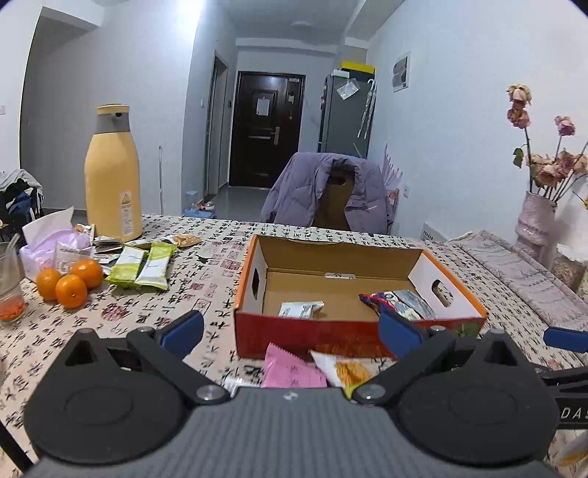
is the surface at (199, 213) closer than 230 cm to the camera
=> nope
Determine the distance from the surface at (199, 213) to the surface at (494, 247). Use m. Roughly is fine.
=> roughly 2.71 m
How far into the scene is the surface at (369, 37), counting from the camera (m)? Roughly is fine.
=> Somewhere near 2.76 m.
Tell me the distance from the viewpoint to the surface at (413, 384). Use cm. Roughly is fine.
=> 6 cm from the camera.
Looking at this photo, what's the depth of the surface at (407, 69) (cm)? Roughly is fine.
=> Maybe 183 cm.
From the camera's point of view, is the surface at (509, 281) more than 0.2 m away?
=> yep
